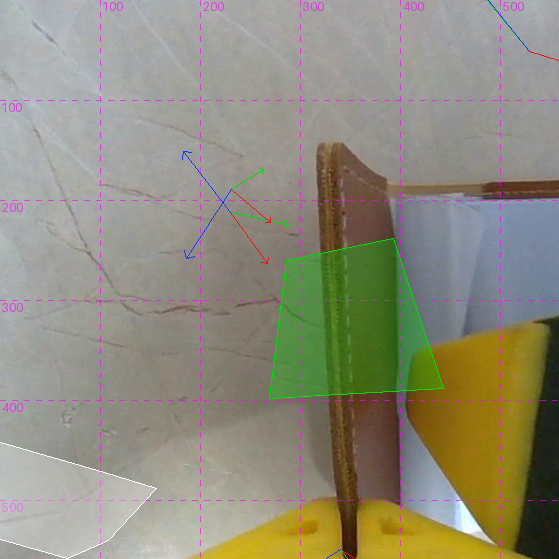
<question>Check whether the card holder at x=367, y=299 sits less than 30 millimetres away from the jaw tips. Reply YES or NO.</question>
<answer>NO</answer>
